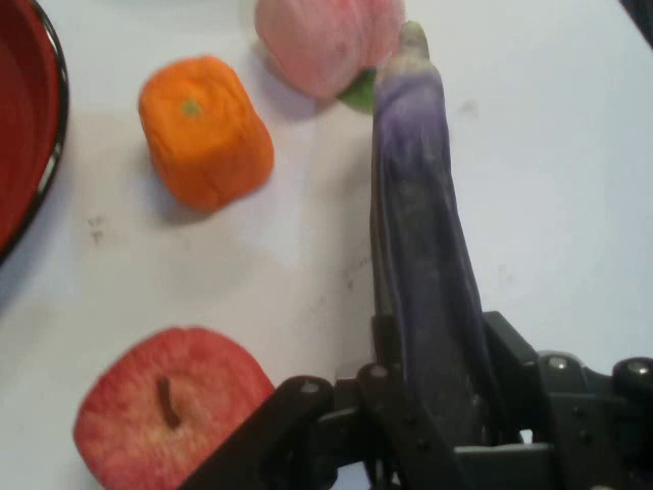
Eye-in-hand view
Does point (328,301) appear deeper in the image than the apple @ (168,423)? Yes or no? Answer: yes
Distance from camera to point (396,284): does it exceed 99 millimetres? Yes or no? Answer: yes
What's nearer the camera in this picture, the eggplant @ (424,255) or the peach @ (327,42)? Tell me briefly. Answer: Looks like the eggplant.
